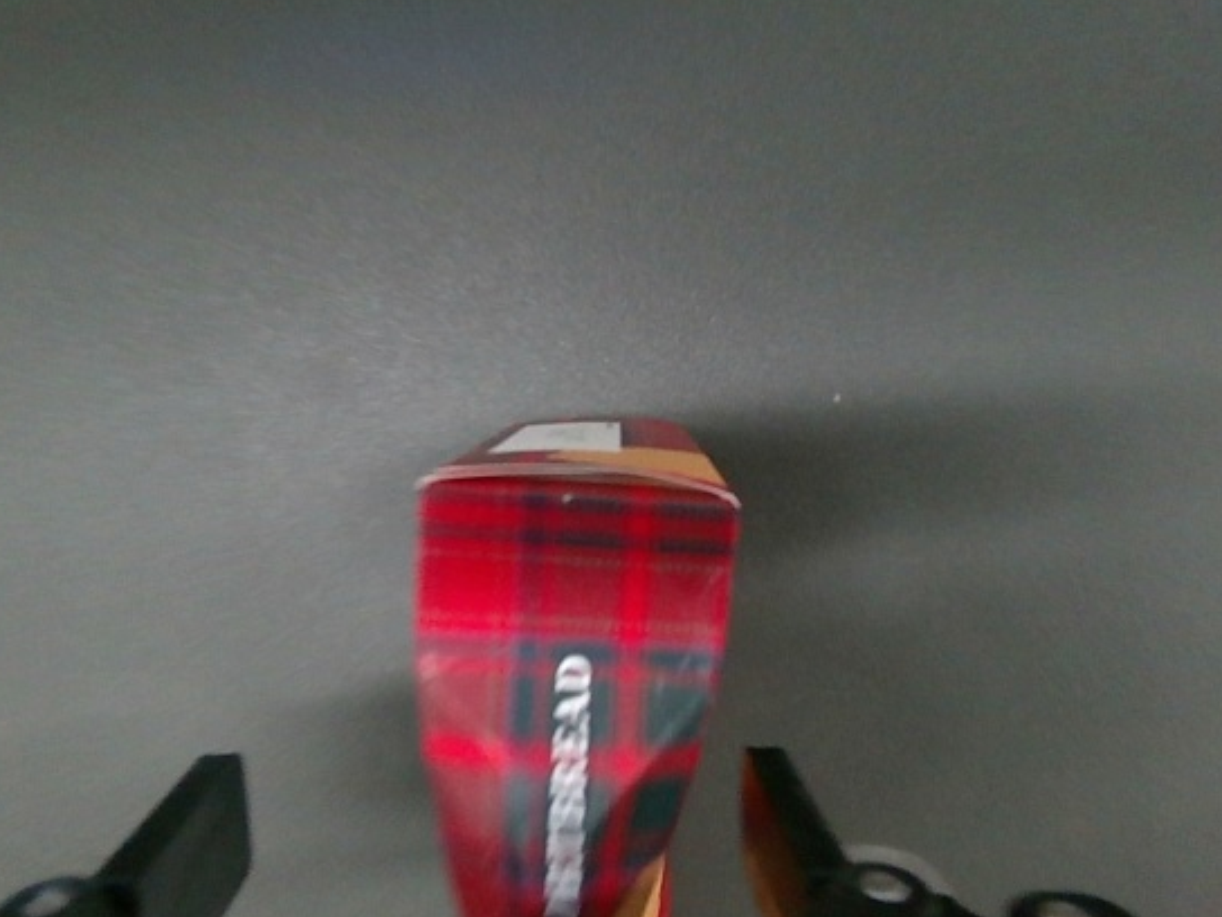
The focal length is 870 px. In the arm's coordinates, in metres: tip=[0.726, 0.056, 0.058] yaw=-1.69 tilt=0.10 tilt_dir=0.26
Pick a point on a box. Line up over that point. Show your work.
Box: at (578, 691)
Spot straight below the gripper: (487, 758)
Gap right in the image: about 0.018 m
Gap up in the image: about 0.028 m
Image right, in the arm's axes = (cos(yaw), sin(yaw)) = (cos(-1.69), sin(-1.69)) = (-0.119, -0.993)
Image up, in the arm's axes = (-sin(yaw), cos(yaw)) = (0.993, -0.119)
Move = gap right * image right + gap up * image up = 0.018 * (-0.119, -0.993) + 0.028 * (0.993, -0.119) = (0.026, -0.021) m
Goal = tip + move = (0.726, 0.056) + (0.026, -0.021) = (0.752, 0.035) m
Length of the move = sqrt(0.026^2 + (-0.021)^2) = 0.033 m
Already lined up (within 0.02 m)? 0.033 >= 0.02, so no
